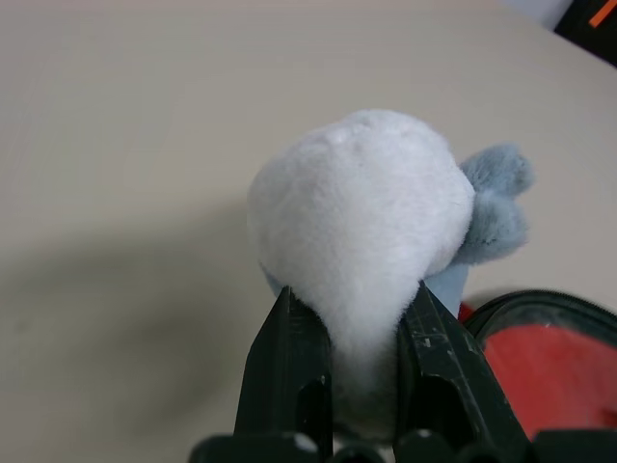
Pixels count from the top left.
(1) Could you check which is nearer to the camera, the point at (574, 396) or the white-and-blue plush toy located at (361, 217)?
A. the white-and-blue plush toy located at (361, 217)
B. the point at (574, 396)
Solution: A
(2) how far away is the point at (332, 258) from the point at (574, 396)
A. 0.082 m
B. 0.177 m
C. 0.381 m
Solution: B
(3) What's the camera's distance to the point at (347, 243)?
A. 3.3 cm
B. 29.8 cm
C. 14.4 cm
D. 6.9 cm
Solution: D
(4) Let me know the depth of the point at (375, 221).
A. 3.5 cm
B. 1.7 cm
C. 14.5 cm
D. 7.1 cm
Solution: D
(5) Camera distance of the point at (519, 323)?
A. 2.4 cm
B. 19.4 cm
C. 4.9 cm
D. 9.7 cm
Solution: B
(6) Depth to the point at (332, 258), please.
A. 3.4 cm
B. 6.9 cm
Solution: B
